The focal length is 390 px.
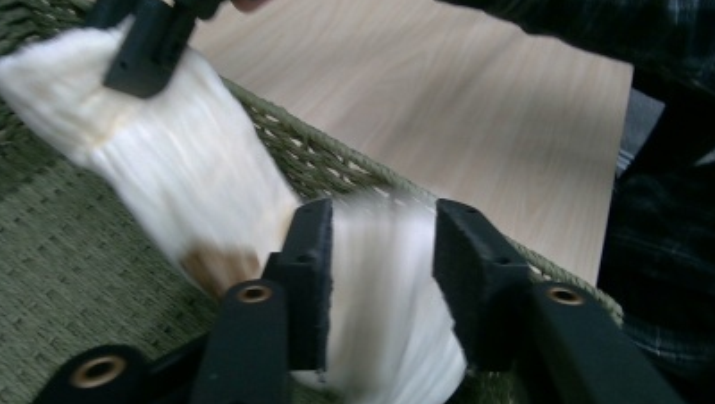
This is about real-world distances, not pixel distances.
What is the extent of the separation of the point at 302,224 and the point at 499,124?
1.204 ft

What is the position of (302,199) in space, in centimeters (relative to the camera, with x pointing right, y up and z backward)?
(-3.3, 0.2, -23.5)

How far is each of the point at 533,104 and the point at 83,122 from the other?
1.403 feet

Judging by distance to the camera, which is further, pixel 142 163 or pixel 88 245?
pixel 88 245

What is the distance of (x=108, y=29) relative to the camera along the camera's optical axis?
152 millimetres

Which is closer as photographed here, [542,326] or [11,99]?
[542,326]

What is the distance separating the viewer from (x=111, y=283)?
251 mm

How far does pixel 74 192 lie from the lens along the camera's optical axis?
0.913 ft

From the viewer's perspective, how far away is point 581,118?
441 millimetres

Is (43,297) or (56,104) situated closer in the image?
(56,104)

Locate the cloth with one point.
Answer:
(176,163)

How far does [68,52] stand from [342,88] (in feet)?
0.901

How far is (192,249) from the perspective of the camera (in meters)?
0.165

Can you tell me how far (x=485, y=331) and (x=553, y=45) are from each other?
546 millimetres

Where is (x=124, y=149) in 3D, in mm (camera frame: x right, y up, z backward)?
(-95, 21, -155)

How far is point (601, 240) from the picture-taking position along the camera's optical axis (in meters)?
0.353

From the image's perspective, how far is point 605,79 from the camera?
0.494 metres

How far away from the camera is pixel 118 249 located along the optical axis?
263mm
